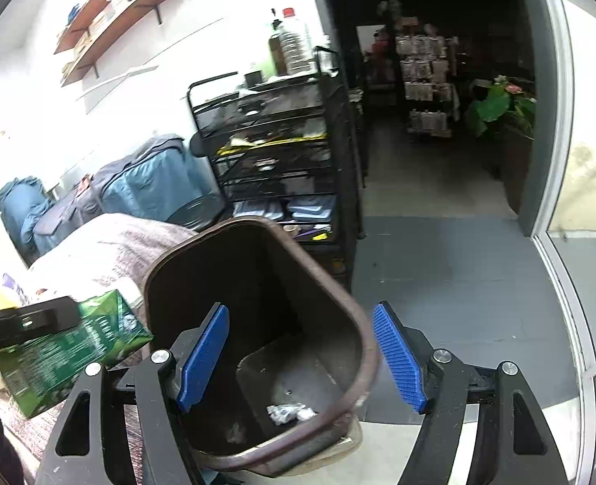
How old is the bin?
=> I can't tell its age from the photo.
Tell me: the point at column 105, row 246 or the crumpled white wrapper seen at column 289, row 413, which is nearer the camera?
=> The point at column 105, row 246
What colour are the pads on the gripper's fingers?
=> Blue
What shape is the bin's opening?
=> Rectangular with rounded corners
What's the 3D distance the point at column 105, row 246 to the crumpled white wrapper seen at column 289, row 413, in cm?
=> 40.1 centimeters
